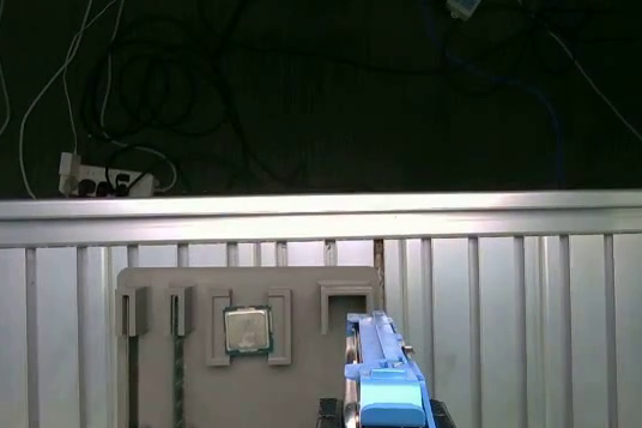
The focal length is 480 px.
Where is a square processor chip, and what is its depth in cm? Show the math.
Position in the image: (248, 331)
Edge pixels: (247, 306), (249, 354)
Span in pixels = sqrt((249 - 247)**2 + (354 - 306)**2) = 48 px
Real span ~ 3.7 cm
Depth = focal length * real span / span in pixels = 480 * 3.7 / 48 = 37.0 cm
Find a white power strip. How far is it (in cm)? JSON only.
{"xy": [103, 182], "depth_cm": 116.5}
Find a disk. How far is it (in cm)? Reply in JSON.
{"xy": [387, 403], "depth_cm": 12.8}
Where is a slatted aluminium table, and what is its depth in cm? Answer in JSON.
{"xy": [570, 336], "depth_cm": 40.4}
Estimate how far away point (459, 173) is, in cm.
125.1
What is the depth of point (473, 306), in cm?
39.9
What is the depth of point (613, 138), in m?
1.279
